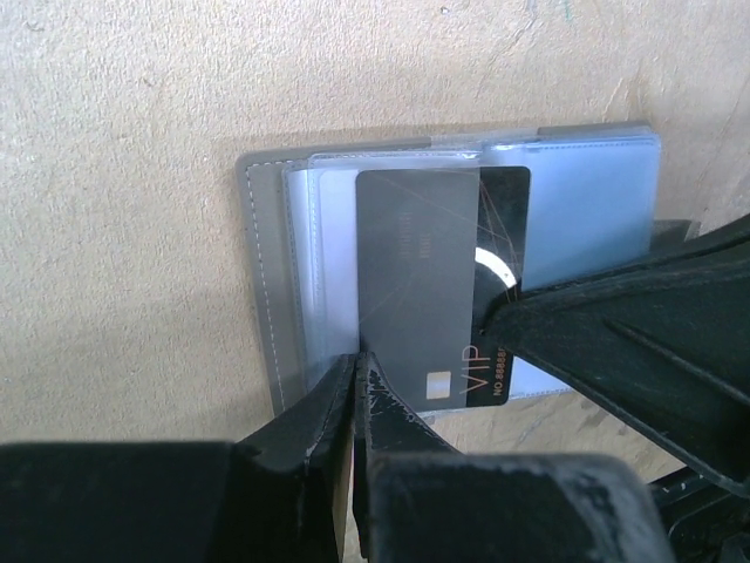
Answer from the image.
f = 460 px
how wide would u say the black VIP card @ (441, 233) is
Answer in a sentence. The real-world width of the black VIP card @ (441, 233) is close to 5.5 centimetres.
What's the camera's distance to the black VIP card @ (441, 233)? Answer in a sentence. The black VIP card @ (441, 233) is at a depth of 14.2 centimetres.
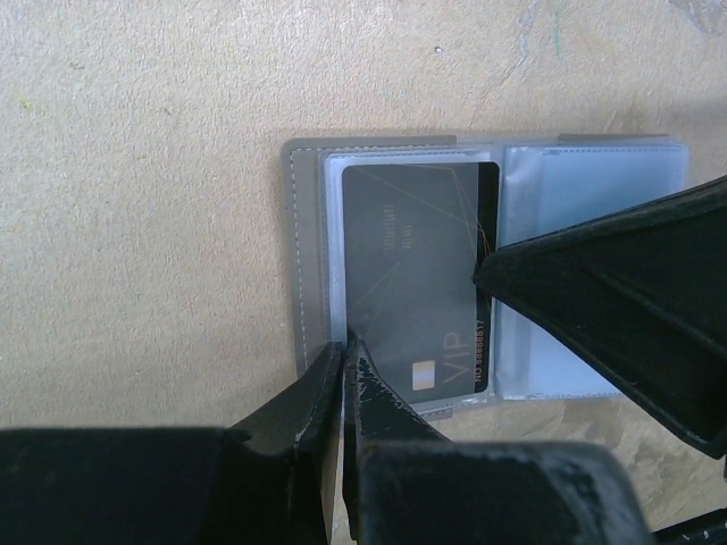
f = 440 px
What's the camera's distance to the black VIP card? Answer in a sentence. The black VIP card is at a depth of 15.0 centimetres.
